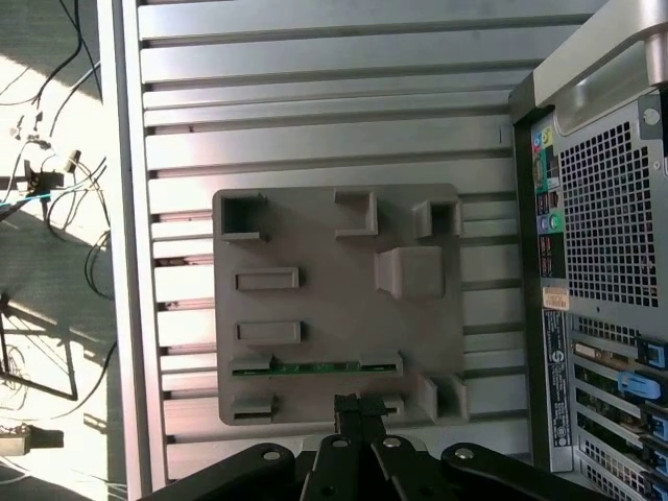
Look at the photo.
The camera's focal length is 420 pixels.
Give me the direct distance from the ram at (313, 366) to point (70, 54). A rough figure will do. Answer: 1.32 metres
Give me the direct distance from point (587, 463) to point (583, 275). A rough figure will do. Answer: 0.16 metres
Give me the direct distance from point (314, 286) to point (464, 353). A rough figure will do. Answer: 0.15 metres
